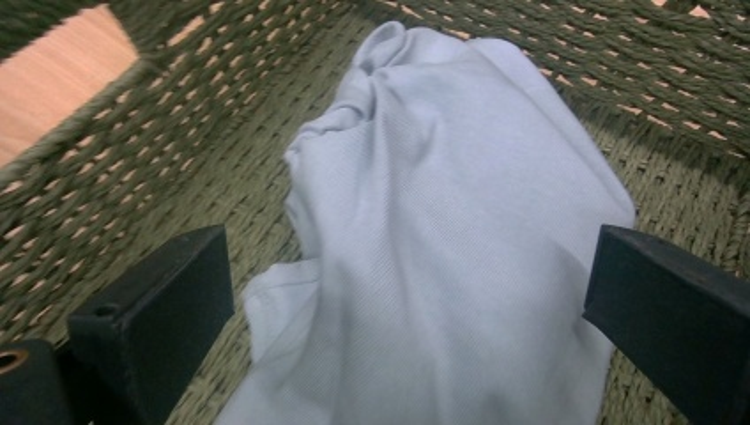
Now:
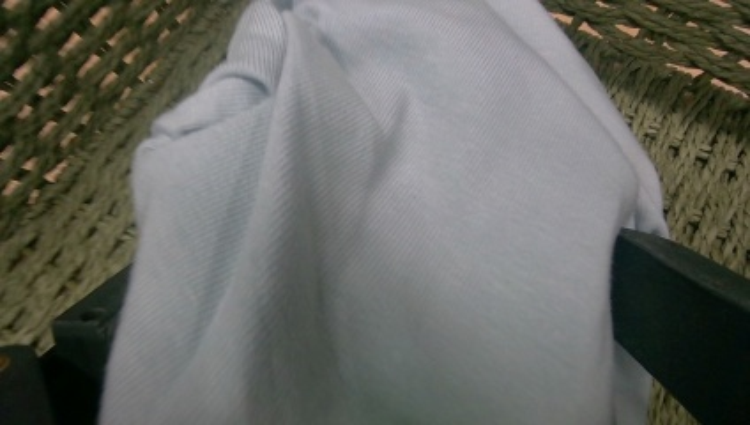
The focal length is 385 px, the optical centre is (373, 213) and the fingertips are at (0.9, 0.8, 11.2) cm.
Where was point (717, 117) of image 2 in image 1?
[652, 142]
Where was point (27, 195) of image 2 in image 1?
[168, 179]
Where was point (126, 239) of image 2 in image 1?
[236, 211]
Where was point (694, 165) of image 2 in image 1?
[636, 173]
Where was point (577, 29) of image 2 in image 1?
[555, 79]
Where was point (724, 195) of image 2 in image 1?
[656, 193]
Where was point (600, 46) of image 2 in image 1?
[571, 91]
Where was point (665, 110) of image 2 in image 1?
[617, 136]
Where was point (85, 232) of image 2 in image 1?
[208, 206]
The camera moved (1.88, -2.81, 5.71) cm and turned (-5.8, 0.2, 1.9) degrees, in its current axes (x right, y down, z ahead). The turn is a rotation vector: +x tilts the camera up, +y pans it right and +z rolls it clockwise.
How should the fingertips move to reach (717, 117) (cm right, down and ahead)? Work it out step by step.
Same point in image 1: (652, 142)
Lens distortion: small
Corrected for the turn = (652, 142) rotated by (5.8, -0.2, -1.9) degrees = (654, 92)
Shift in x = 654 - 717 = -63 px
Pixels from centre = 654 - 373 = 281 px
Depth = (focal length * move right - pixels from centre * move ahead) / shift = (385 * 1.88 - 281 * 5.71) / (-63) = (723.8 - 1604.51) / (-63) = -880.71 / (-63) = 14.0 cm
Right of the camera = (x - centre x) * depth / focal length = (717 - 373) * 14.0 / 385 = 12.5 cm
Down from the camera = (y - centre y) * depth / focal length = (117 - 213) * 14.0 / 385 = -3.5 cm
Offset = (right, down, depth) - fingertips = (12.5, -3.5, 14.0) - (0.9, 0.8, 11.2) = (11.6, -4.3, 2.8) cm
Between the fingers? no
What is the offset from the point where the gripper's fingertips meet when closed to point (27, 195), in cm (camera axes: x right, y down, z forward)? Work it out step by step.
Same point in image 1: (168, 179)
Lens distortion: small
Corrected for the turn = (168, 179) rotated by (5.8, -0.2, -1.9) degrees = (162, 146)
Shift in x = 162 - 27 = 135 px
Pixels from centre = 162 - 373 = -211 px
Depth = (focal length * move right - pixels from centre * move ahead) / shift = (385 * 1.88 - (-211) * 5.71) / 135 = (723.8 - (-1204.81)) / 135 = 1928.61 / 135 = 14.3 cm
Right of the camera = (x - centre x) * depth / focal length = (27 - 373) * 14.3 / 385 = -12.9 cm
Down from the camera = (y - centre y) * depth / focal length = (195 - 213) * 14.3 / 385 = -0.7 cm
Offset = (right, down, depth) - fingertips = (-12.9, -0.7, 14.3) - (0.9, 0.8, 11.2) = (-13.8, -1.5, 3.1) cm
Between the fingers? no
